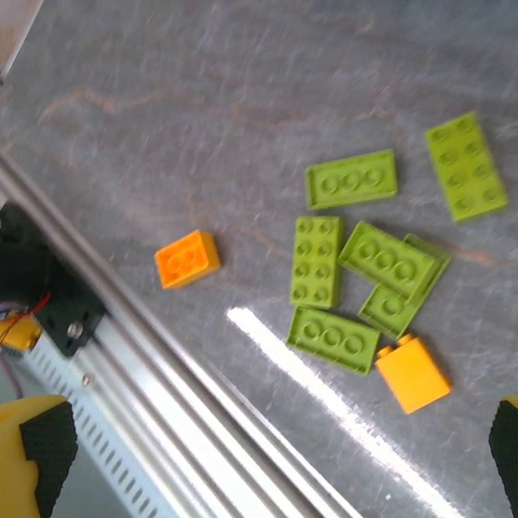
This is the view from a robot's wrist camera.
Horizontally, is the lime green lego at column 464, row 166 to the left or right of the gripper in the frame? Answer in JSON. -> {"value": "right"}
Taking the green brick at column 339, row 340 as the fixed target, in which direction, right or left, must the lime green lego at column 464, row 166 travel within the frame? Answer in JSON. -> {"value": "left"}
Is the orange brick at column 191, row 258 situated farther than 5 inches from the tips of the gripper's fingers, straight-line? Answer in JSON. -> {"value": true}
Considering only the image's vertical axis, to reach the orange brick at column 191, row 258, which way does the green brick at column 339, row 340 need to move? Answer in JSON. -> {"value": "up"}
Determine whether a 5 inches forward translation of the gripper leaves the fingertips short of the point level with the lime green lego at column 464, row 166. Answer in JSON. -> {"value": true}
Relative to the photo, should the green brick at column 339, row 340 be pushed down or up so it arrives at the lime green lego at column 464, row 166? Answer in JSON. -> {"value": "up"}
